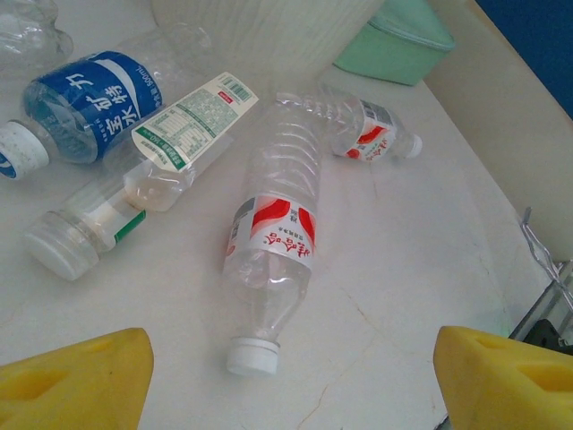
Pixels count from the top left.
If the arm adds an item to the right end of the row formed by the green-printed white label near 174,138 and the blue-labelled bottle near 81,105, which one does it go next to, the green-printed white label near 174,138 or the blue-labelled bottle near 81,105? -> the green-printed white label
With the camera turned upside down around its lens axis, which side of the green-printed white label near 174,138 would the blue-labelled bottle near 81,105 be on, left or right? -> right
